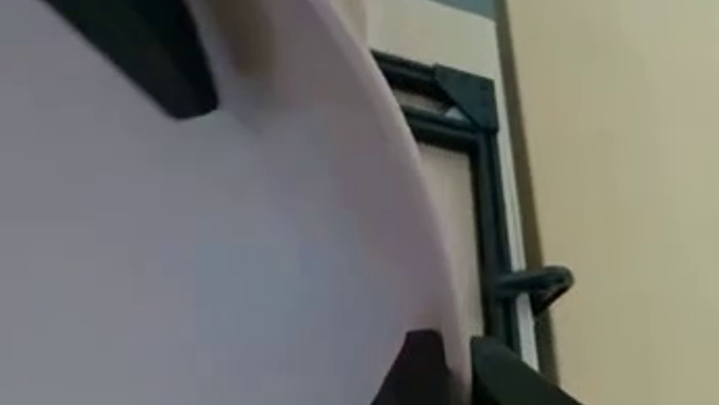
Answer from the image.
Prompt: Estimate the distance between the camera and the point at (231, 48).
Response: 12.2 centimetres

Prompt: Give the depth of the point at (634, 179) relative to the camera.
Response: 68.1 centimetres

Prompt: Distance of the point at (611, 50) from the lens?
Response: 79.9 centimetres

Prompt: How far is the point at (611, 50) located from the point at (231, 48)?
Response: 76.6 centimetres

